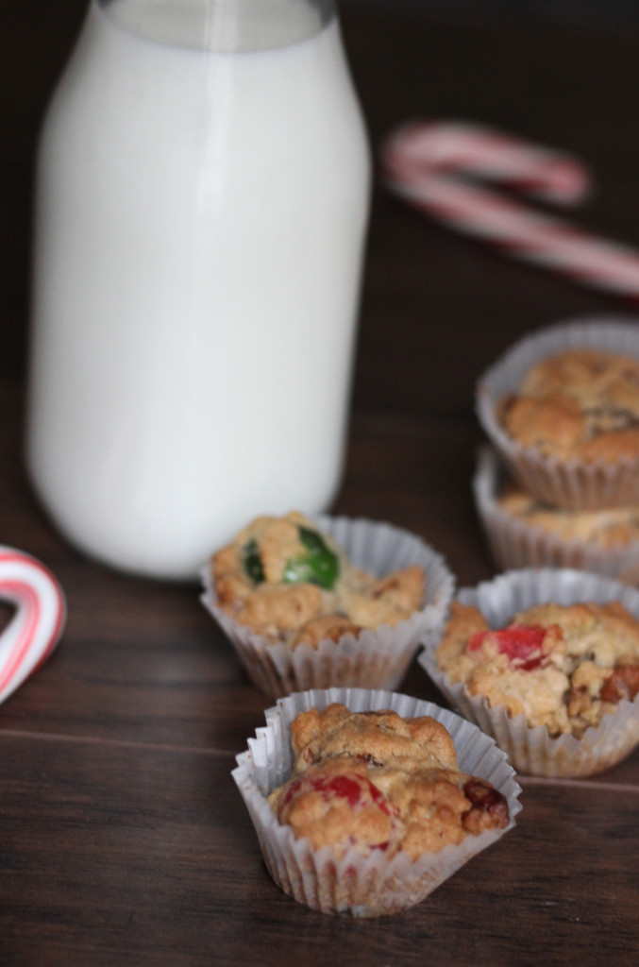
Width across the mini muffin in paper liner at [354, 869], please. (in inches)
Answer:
Probably around 1.9 in.
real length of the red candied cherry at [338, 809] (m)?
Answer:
close to 0.020 m
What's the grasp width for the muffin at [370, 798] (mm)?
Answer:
I'd put it at 48 mm.
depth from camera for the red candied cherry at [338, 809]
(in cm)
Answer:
Around 33.5 cm.
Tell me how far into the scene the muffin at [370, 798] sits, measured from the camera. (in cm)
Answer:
Maybe 33.9 cm.
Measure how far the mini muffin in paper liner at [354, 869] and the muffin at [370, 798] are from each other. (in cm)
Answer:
It comes to 1.2 cm.
